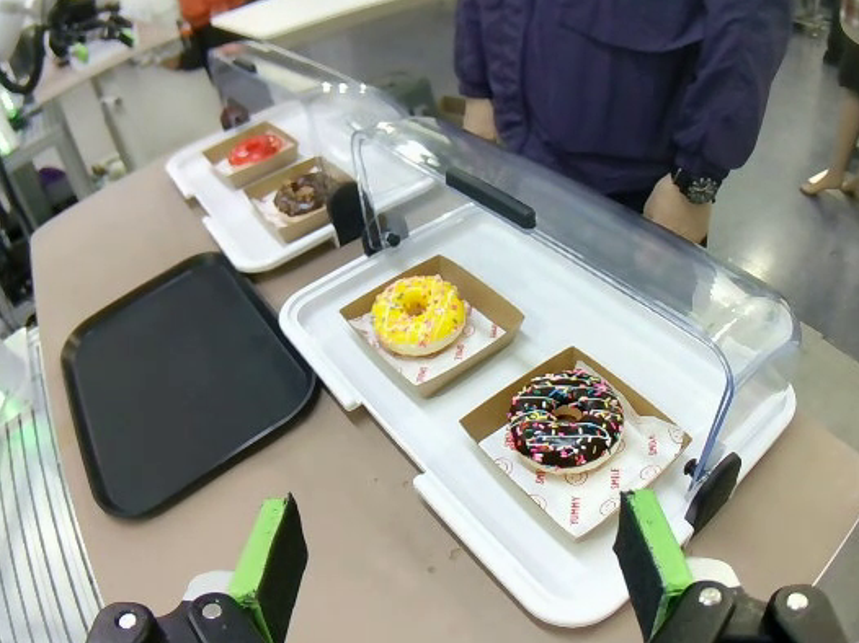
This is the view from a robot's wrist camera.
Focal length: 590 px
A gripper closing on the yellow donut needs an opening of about 90 mm.
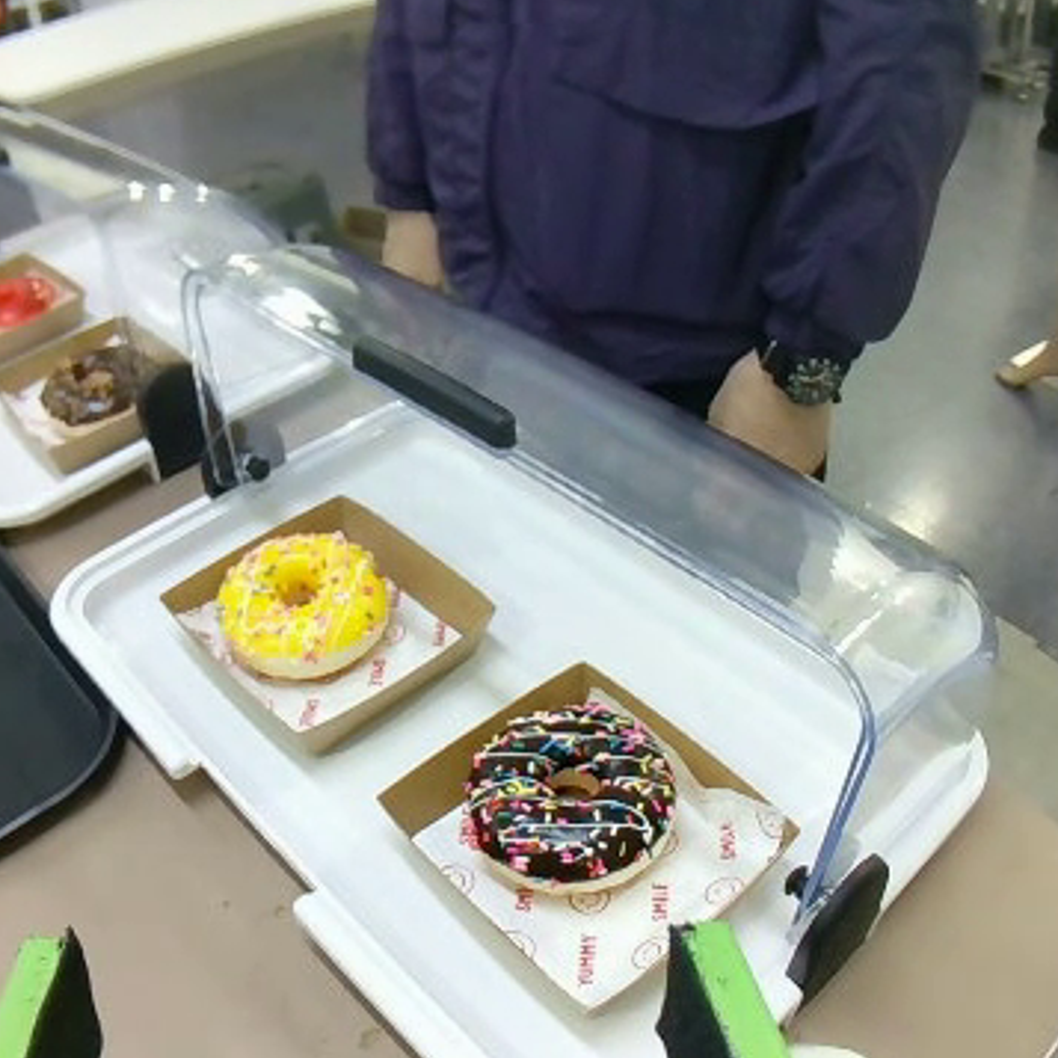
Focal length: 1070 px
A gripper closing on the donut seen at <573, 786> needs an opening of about 91 mm.
